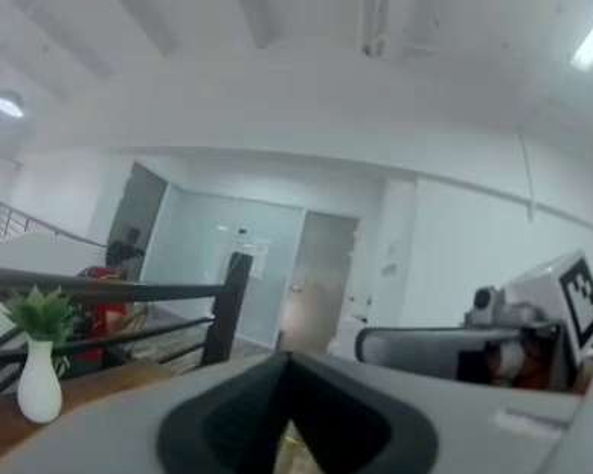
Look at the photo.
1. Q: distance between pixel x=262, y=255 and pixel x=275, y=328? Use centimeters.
roughly 128.3 centimeters
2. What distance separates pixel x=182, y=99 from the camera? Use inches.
It's about 90.8 inches away.
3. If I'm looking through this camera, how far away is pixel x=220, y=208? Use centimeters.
Estimated at 423.2 centimeters.
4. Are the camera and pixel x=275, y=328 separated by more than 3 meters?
Yes
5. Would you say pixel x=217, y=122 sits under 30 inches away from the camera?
No
